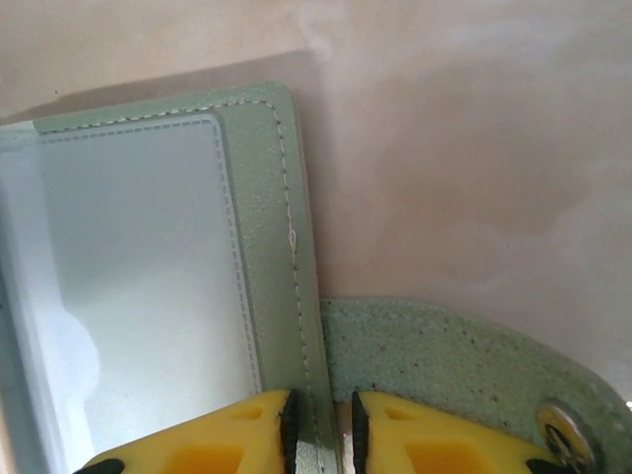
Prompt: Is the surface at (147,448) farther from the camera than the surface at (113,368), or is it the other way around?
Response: the surface at (113,368)

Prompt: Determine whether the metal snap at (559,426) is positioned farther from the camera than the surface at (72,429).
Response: no

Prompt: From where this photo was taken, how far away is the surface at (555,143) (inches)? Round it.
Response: 3 inches

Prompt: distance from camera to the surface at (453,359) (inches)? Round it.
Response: 3 inches

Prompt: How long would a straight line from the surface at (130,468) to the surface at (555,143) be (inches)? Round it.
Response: 3 inches

